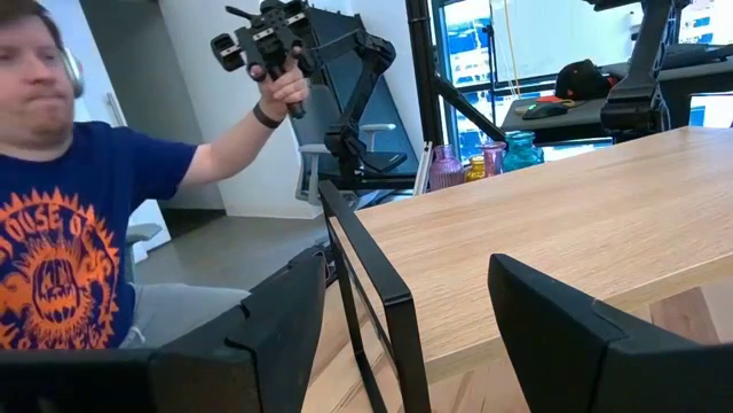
The depth gap between the spot at pixel (455, 271) and the farther spot at pixel (343, 383) is 13 cm.
The camera sees the dark handle at pixel (276, 47) at a depth of 53 cm.
Measured point to point, the spot at pixel (544, 121) and the dark handle at pixel (276, 47) are 86 cm apart.
The spot at pixel (238, 262) has a depth from the camera of 276 cm.
The depth of the spot at pixel (166, 94) is 334 cm.
In camera coordinates, the spot at pixel (544, 121) has a depth of 110 cm.
